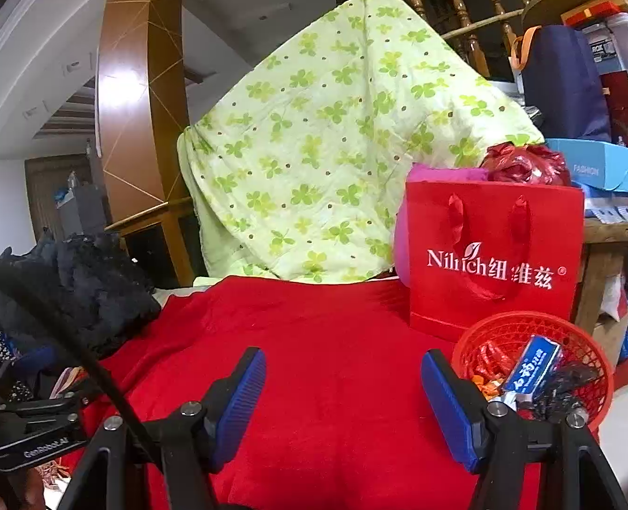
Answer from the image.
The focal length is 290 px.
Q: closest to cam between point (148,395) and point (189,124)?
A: Point (148,395)
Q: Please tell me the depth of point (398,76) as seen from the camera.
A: Approximately 88.0 cm
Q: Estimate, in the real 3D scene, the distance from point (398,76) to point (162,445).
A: Approximately 113.9 cm
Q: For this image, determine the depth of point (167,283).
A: Approximately 125.7 cm
